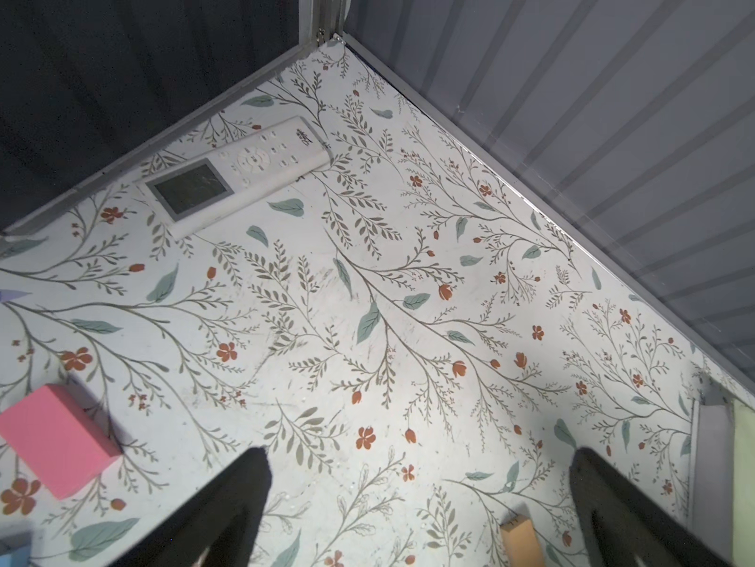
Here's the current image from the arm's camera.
Query: How far off is the white remote at pixel (239, 171) from the fingertips in each gripper direction?
A. 158 mm to the right, 43 mm up and 229 mm forward
B. 158 mm to the right, 43 mm down and 229 mm forward
C. 158 mm to the left, 43 mm down and 229 mm forward
D. 158 mm to the left, 43 mm up and 229 mm forward
Result: D.
Query: Given the gripper's current pointing direction, how far ahead of the fingertips is the pink block at pixel (56, 442)?
A. 140 mm
B. 33 mm
C. 68 mm
Result: C.
Query: Tell me if the pink block at pixel (56, 442) is further right than the fingers.
A. No
B. Yes
Result: A.
